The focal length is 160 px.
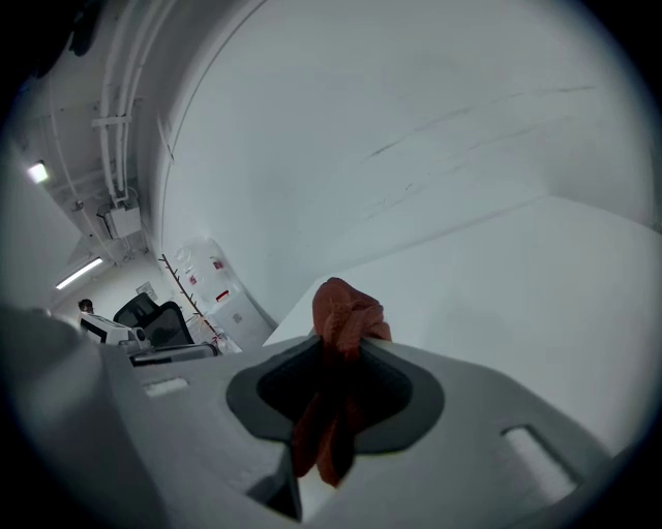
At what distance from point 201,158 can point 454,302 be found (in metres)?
1.388

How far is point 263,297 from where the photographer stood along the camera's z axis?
1.027m

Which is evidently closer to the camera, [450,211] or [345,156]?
[450,211]

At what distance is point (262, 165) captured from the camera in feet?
1.947

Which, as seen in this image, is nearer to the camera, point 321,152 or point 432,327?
point 432,327

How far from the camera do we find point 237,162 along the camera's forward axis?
0.636 meters

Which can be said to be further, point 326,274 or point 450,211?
point 326,274

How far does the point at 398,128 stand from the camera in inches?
14.39

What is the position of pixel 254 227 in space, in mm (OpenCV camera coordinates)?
(-410, -182, 769)

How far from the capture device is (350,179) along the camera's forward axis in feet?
1.609

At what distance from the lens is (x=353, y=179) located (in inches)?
19.17

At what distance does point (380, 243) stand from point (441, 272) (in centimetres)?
26.5

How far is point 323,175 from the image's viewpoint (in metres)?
0.518

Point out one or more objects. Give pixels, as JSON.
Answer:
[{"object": "cloth", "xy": [343, 322]}]

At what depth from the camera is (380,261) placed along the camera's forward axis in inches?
20.39

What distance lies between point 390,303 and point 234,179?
0.907 metres

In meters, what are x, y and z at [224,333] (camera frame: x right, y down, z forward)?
(-0.773, 0.513, 0.940)

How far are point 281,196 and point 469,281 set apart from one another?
0.685 m
